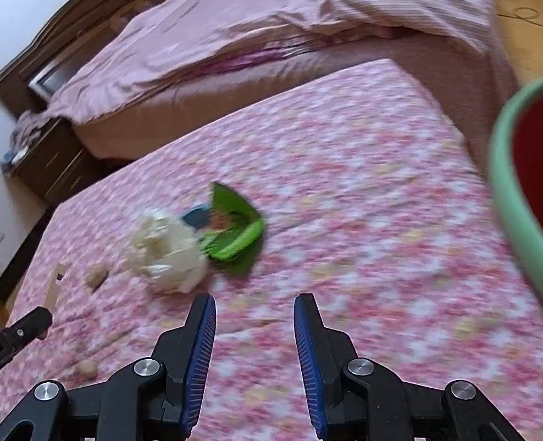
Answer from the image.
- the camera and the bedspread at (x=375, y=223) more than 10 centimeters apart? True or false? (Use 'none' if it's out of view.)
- true
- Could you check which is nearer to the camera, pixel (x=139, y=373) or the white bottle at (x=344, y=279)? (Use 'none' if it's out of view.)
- none
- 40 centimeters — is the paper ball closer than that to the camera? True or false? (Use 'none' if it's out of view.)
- true
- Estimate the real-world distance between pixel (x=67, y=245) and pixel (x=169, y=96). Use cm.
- about 77 centimeters
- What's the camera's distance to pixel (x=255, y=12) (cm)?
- about 101 centimeters
